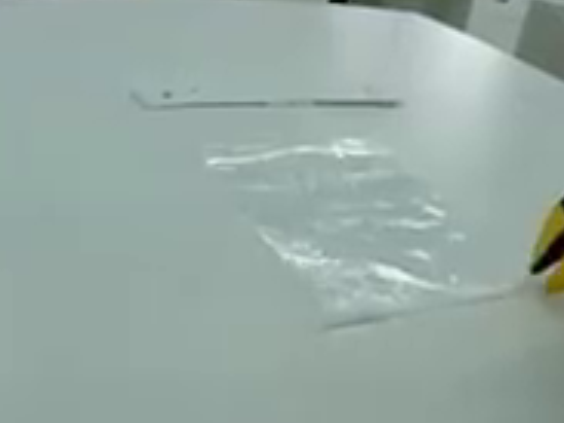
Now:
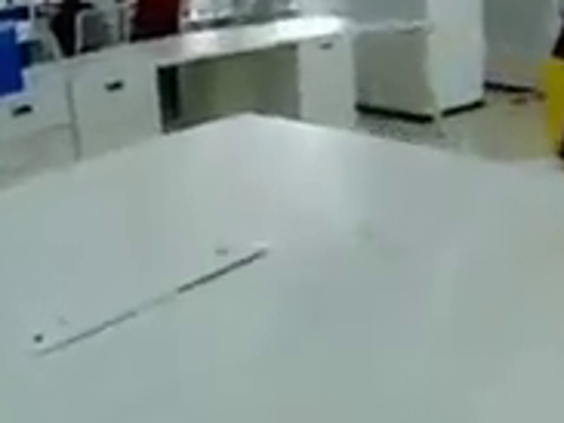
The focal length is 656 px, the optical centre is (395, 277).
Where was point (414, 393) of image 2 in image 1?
[508, 244]
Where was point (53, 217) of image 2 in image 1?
[205, 26]
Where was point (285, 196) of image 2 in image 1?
[432, 76]
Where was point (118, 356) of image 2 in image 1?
[233, 129]
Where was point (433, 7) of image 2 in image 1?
out of view
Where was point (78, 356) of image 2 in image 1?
[194, 119]
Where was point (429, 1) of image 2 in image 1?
out of view
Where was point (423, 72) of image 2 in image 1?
out of view
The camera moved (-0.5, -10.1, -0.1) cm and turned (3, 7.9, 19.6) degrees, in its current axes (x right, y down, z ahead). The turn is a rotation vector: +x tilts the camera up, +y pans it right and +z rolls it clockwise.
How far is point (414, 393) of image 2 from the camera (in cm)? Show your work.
In image 1: (508, 244)
Lens distortion: small
With the camera's turn undone = (508, 244) rotated by (-3, -7.9, -19.6) degrees = (407, 258)
Parallax in y = 258 - 393 = -135 px
Pixels from centre = 258 - 277 = -19 px
Depth = (focal length × move down - pixels from centre × move ahead) / parallax = (656 × (-10.1) - (-19) × (-0.1)) / (-135) = (-6625.6 - 1.9) / (-135) = -6627.5 / (-135) = 49.1 cm
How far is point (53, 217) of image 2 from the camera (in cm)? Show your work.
In image 1: (205, 26)
Lens distortion: too large to triangulate
Estimated depth ≈ 84.1 cm
